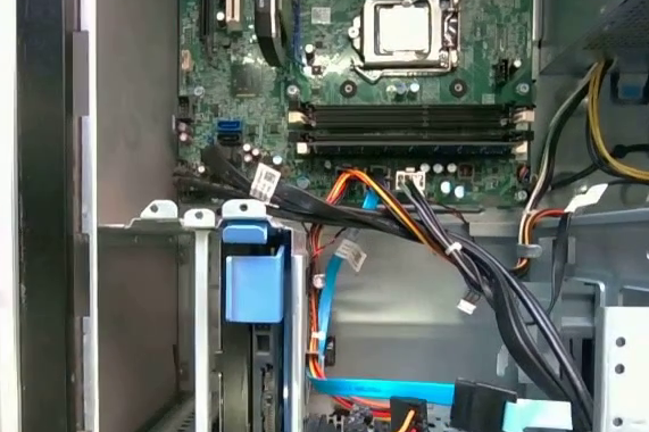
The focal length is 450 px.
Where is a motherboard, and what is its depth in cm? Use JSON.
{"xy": [396, 80], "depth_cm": 30.8}
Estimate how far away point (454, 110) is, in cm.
30.1
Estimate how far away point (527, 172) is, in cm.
29.7
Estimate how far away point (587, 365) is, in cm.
31.0
